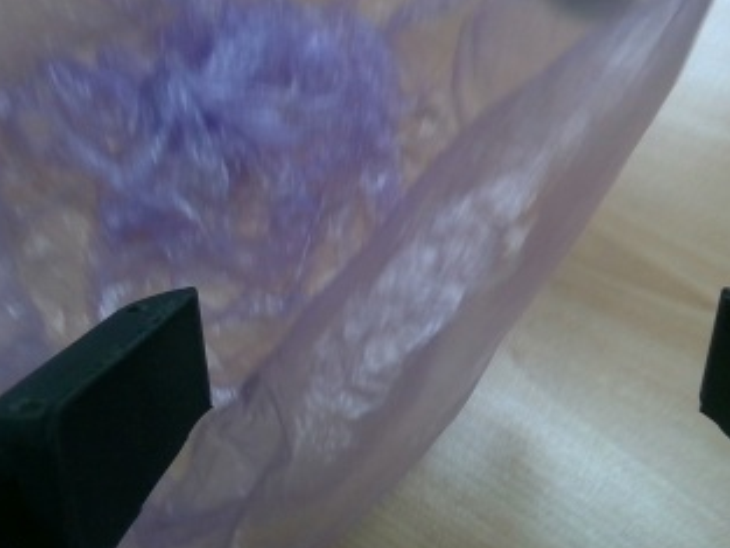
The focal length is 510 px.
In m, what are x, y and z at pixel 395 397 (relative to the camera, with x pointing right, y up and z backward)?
(0.010, -0.039, -0.162)

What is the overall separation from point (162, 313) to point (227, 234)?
11.0cm

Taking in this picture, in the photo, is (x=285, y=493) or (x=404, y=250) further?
(x=404, y=250)

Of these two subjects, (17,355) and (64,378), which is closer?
(64,378)

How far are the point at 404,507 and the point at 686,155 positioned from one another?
174 millimetres

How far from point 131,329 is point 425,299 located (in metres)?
0.11

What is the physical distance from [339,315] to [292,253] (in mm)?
29

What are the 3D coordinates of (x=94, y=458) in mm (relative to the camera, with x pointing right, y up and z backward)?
(-32, -22, -63)

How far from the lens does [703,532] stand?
14.2 cm

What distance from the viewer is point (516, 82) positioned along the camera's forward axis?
0.695 feet

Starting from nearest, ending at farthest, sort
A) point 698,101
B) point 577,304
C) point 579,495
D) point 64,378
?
1. point 64,378
2. point 579,495
3. point 577,304
4. point 698,101

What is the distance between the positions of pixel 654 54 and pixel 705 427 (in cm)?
16.3

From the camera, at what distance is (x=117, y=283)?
0.600 ft

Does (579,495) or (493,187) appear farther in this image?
(493,187)

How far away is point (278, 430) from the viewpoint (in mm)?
156

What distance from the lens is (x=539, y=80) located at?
0.21 meters

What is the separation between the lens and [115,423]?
0.218ft

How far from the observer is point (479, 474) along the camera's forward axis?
152 mm

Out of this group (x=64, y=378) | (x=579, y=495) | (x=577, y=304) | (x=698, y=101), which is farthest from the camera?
(x=698, y=101)

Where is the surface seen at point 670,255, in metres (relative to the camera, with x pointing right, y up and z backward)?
(0.113, 0.007, -0.178)

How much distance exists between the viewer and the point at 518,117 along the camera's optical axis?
8.06 inches

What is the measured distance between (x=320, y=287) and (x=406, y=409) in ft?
0.17

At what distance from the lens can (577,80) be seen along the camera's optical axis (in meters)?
0.21
